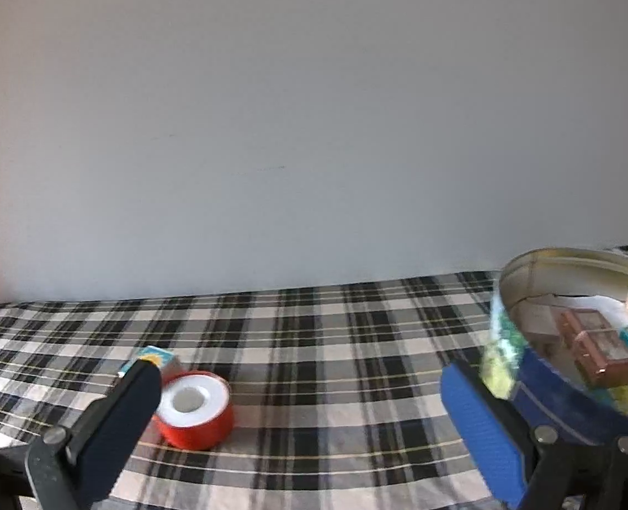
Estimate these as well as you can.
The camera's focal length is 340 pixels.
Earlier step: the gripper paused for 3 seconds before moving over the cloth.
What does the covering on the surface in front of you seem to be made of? Woven fabric
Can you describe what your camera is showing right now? A red roll with a white end and a small printed box sit on a black, white and grey plaid cloth, with an open round container holding some items on the right, a plain grey wall behind, and gripper fingers at the bottom edges.
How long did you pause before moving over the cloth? I paused for 3 seconds.
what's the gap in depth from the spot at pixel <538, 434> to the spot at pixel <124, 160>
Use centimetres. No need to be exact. 26
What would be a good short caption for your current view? Red roll and open container on plaid cloth
